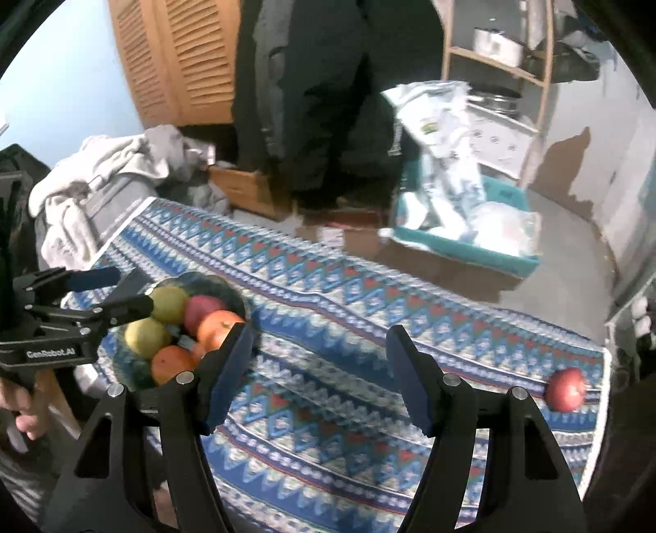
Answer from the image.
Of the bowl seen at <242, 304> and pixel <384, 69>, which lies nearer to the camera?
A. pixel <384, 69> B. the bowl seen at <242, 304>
B.
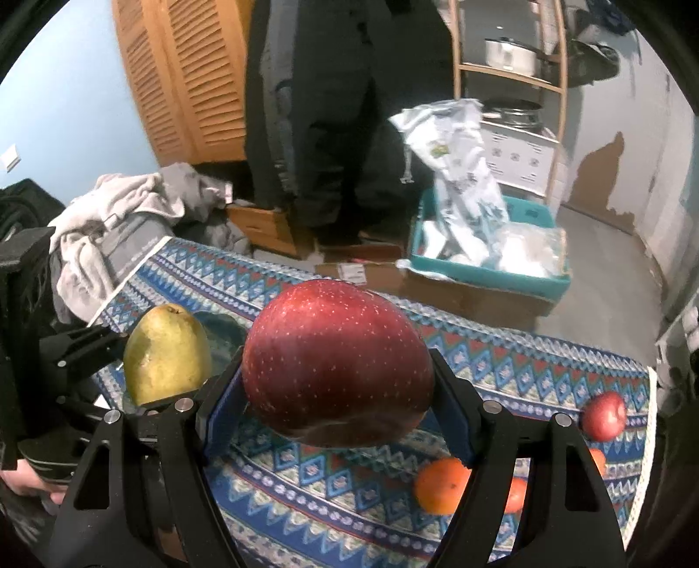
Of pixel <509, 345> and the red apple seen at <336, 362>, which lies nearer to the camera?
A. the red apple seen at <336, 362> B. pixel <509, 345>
A.
